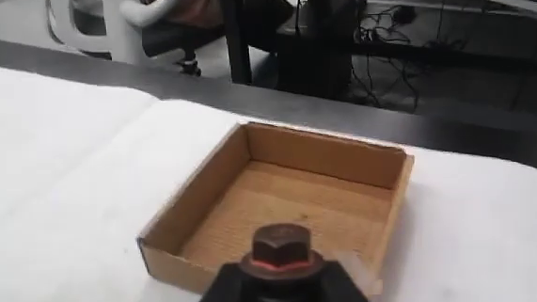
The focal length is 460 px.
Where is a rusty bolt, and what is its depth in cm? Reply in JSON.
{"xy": [280, 245], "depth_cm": 10.2}
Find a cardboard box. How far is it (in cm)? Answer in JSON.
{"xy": [339, 186], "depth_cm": 39.5}
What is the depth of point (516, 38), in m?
2.09
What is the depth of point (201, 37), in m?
1.55
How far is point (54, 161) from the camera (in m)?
0.44
